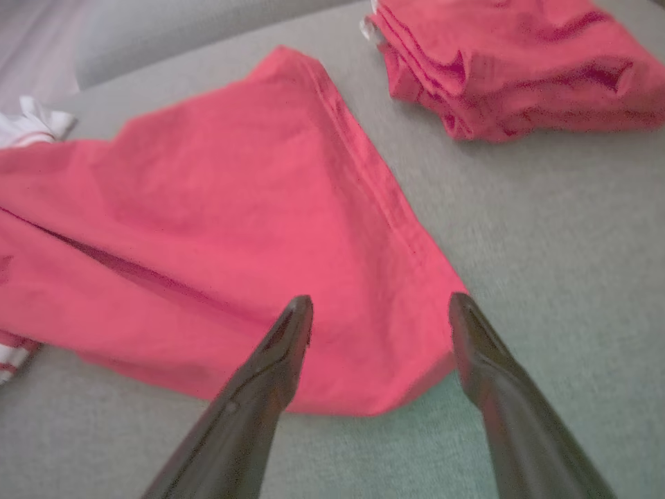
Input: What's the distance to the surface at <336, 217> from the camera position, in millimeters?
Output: Roughly 188 mm from the viewpoint.
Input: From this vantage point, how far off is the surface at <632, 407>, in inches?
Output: 4.9 in from the camera.
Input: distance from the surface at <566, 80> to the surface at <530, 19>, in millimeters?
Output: Approximately 79 mm.
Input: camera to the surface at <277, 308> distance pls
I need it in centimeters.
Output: That's 17.0 cm.
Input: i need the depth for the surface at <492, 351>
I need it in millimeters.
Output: Looks like 78 mm.
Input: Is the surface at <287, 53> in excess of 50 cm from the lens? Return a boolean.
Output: False
